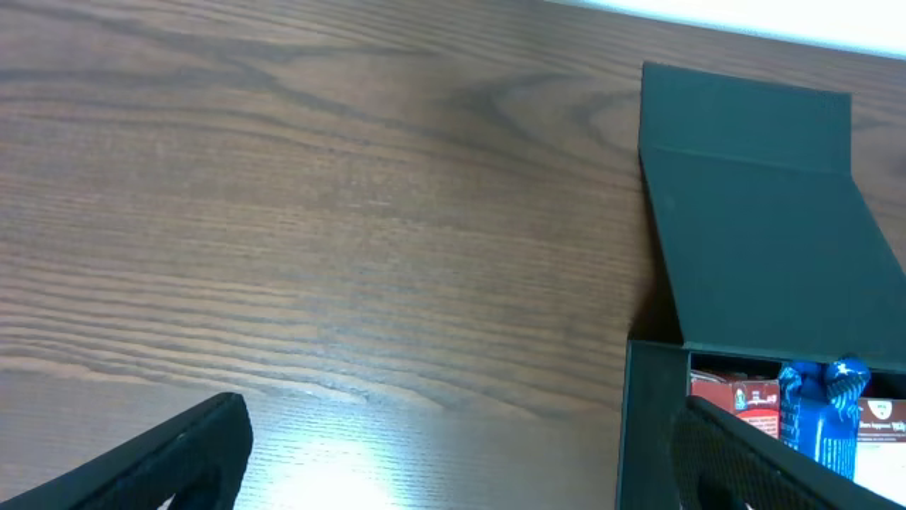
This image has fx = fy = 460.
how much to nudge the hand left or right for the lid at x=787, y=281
Right 24.5 cm
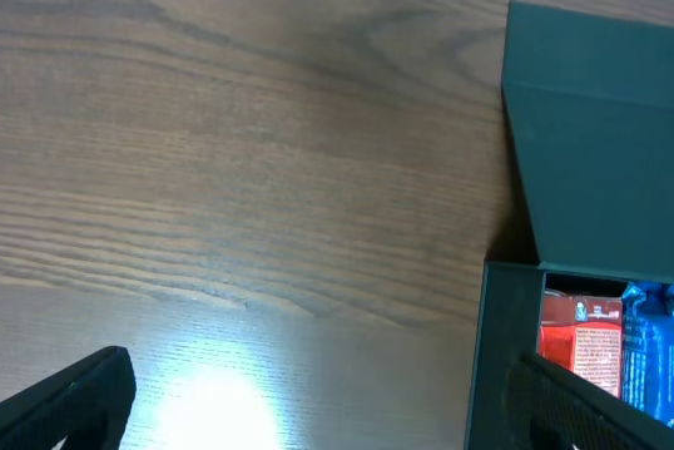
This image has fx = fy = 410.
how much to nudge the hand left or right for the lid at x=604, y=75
Right 27.1 cm
